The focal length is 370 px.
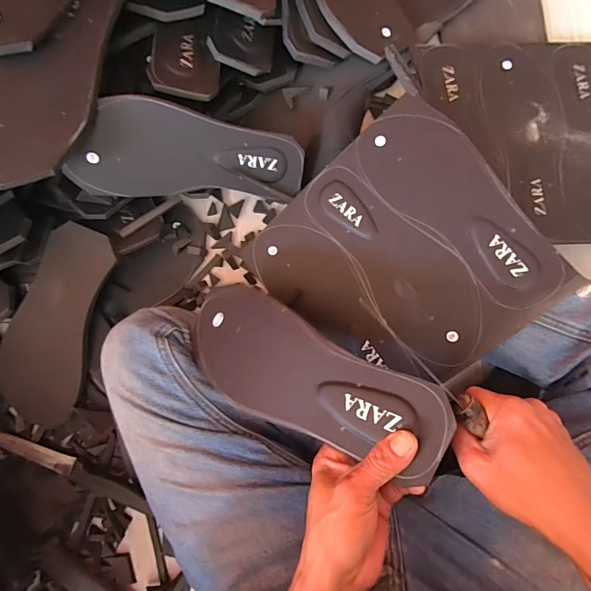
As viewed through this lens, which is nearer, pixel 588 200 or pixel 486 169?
pixel 486 169

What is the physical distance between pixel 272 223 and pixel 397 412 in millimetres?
265

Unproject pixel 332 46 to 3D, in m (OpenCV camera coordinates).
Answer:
(0.045, -0.306, 0.456)

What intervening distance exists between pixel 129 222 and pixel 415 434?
1.267ft

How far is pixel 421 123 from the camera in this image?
39.3 centimetres

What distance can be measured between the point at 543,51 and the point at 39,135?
1.926 ft

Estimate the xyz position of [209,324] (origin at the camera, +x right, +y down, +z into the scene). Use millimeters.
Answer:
(-88, 29, 377)

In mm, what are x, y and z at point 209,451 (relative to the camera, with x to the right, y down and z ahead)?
(-83, 150, 356)

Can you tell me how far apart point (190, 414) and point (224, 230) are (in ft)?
0.814

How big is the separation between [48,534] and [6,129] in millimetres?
478

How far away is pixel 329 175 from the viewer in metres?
0.424

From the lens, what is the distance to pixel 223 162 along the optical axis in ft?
1.384

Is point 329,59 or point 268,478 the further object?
point 329,59

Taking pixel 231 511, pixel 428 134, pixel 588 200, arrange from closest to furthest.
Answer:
pixel 231 511 → pixel 428 134 → pixel 588 200

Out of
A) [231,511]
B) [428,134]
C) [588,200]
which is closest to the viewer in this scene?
[231,511]

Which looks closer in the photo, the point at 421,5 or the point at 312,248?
the point at 312,248

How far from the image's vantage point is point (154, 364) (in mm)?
357

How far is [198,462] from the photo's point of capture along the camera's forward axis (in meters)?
0.358

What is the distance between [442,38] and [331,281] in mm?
378

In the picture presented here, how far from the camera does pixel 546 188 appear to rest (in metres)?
0.441

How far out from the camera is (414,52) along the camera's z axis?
45.8cm

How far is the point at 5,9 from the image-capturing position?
33.7 cm

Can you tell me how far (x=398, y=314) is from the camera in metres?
0.404
